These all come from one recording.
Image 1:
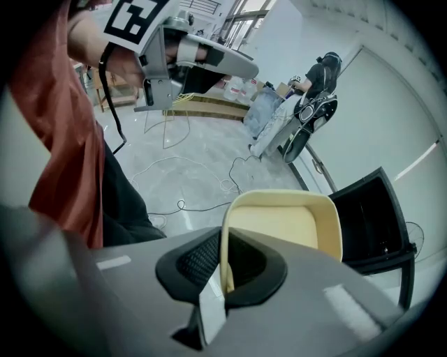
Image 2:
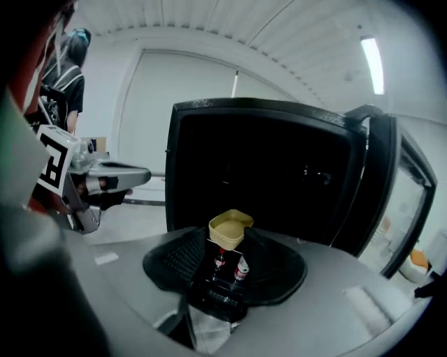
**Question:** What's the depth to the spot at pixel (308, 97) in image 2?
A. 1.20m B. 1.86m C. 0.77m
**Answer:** B

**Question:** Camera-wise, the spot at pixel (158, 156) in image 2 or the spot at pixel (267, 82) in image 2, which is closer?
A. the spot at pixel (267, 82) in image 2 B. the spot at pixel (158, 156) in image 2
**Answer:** B

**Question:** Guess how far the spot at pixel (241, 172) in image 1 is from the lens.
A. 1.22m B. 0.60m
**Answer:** A

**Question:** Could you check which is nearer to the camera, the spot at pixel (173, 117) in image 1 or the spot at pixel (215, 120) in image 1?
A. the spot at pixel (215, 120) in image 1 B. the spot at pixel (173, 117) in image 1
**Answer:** B

